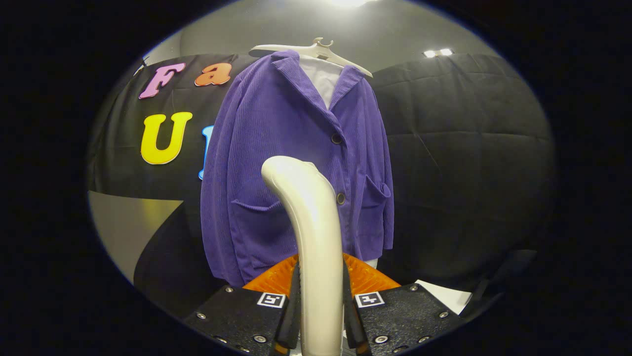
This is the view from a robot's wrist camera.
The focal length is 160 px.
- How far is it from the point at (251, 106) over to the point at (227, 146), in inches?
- It's about 3.2 in.
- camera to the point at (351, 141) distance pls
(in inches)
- Roughly 12.1 in.
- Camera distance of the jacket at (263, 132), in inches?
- Approximately 8.8 in.
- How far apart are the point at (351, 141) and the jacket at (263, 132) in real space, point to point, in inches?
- 6.7 in or so.
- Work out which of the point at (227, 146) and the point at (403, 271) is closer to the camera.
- The point at (227, 146) is closer to the camera.
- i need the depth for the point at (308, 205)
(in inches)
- The camera is 4.7 in from the point at (308, 205).
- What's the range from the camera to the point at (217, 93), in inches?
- Close to 23.7 in.
